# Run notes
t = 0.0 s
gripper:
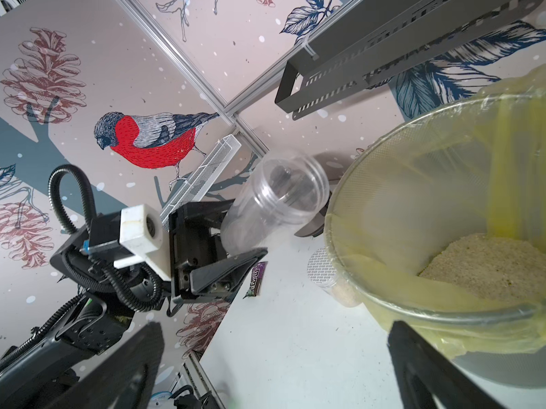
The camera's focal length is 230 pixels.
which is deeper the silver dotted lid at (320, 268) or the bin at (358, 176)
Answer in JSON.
{"answer": "silver dotted lid"}

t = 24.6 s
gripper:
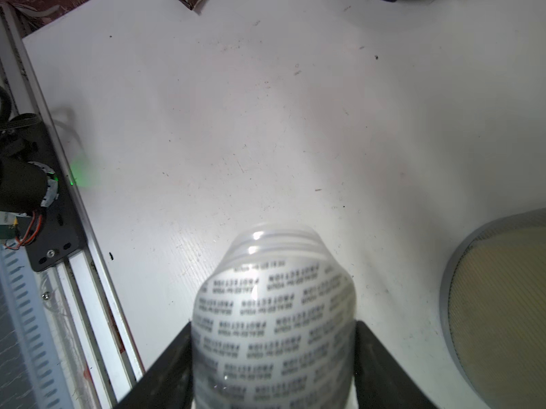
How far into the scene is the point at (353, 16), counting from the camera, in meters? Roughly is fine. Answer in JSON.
{"answer_m": 0.32}

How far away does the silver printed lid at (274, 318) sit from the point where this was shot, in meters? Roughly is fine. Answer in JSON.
{"answer_m": 0.07}

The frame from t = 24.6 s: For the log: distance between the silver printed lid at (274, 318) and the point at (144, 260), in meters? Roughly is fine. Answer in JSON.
{"answer_m": 0.29}

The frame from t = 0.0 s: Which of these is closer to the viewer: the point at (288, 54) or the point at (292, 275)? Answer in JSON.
{"answer": "point at (288, 54)"}

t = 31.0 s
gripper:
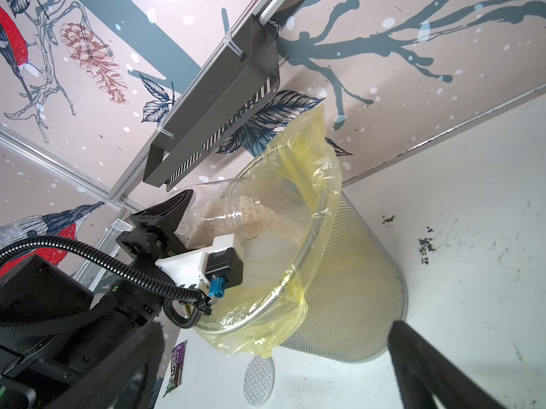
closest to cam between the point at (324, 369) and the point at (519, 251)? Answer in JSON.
{"answer": "point at (519, 251)"}

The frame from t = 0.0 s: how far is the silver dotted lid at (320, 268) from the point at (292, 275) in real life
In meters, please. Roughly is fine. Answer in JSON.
{"answer_m": 0.24}

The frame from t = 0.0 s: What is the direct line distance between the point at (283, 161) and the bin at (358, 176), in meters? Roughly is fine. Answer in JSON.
{"answer_m": 0.22}

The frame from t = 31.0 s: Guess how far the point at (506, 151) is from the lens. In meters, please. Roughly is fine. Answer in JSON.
{"answer_m": 0.39}

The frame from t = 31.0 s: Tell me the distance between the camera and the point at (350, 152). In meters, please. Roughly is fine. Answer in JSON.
{"answer_m": 0.60}

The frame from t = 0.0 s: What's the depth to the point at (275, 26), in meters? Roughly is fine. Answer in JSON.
{"answer_m": 0.56}

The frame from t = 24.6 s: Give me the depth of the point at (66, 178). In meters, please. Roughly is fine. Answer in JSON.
{"answer_m": 0.32}

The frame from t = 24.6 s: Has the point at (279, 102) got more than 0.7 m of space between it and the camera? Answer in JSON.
{"answer": false}

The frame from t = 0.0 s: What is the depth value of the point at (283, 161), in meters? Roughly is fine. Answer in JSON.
{"answer_m": 0.18}

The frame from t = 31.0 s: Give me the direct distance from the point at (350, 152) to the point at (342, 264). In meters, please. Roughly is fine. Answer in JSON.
{"answer_m": 0.41}

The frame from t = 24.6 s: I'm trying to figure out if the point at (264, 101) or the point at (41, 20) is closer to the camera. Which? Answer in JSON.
{"answer": "point at (264, 101)"}

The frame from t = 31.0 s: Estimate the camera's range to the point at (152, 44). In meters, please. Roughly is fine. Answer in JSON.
{"answer_m": 0.49}

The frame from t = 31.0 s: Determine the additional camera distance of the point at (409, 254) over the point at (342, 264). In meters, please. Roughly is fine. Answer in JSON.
{"answer_m": 0.15}

